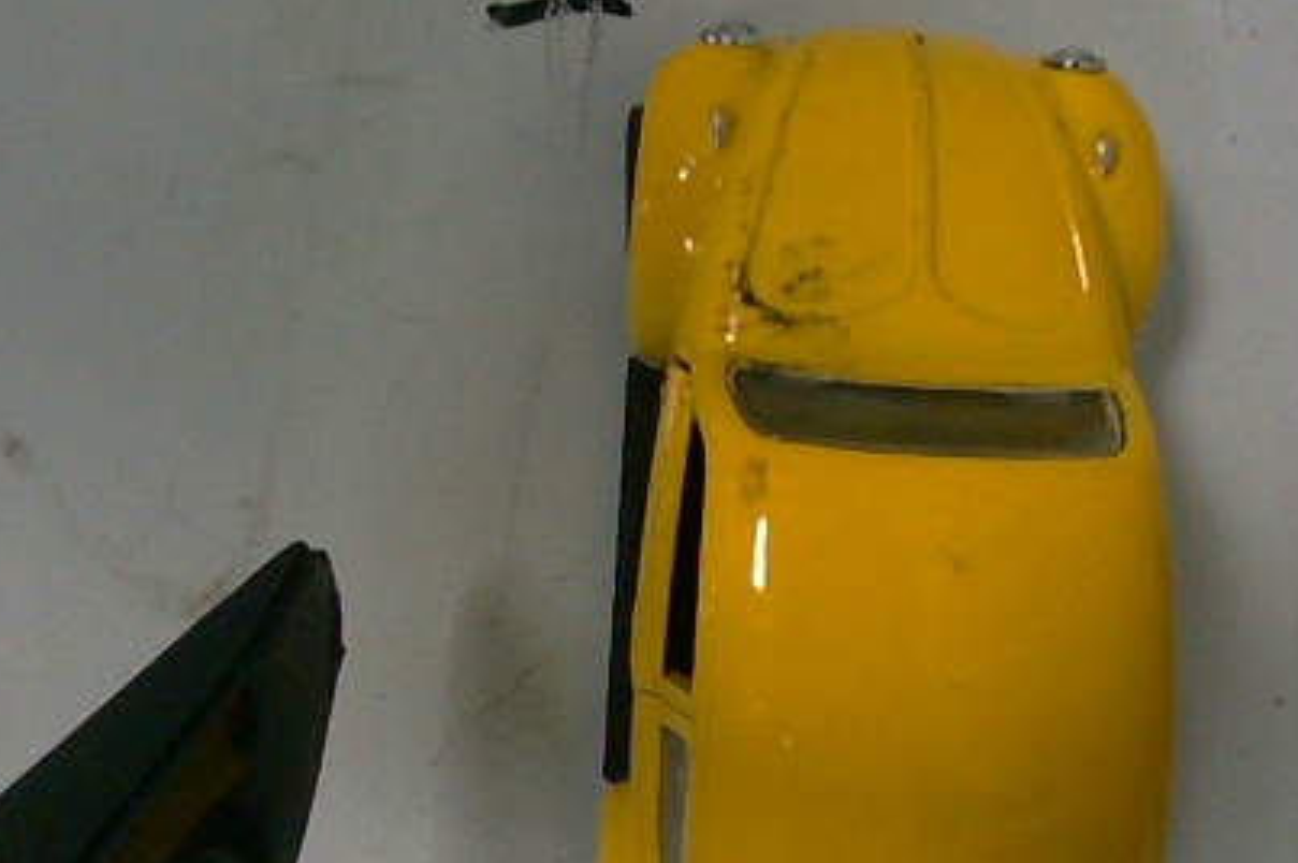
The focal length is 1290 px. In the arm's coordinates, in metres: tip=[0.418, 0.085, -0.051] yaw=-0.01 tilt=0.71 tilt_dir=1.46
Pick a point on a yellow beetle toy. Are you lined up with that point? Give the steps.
Yellow beetle toy: at (909, 574)
Spot straight below the gripper: (797, 554)
Error right in the picture: about 0.007 m
Error up in the picture: about -0.001 m
Picture right, in the arm's axes = (cos(yaw), sin(yaw)) = (cos(-0.01), sin(-0.01)) = (1.000, -0.010)
Picture up, in the arm's axes = (-sin(yaw), cos(yaw)) = (0.010, 1.000)
Move = error right * picture right + error up * picture up = 0.007 * (1.000, -0.010) + (-0.001) * (0.010, 1.000) = (0.007, -0.001) m
Goal = tip + move = (0.418, 0.085) + (0.007, -0.001) = (0.425, 0.084) m
Distance to move = sqrt(0.007^2 + (-0.001)^2) = 0.007 m
Lined up (within 0.02 m)? 0.007 < 0.02, so yes
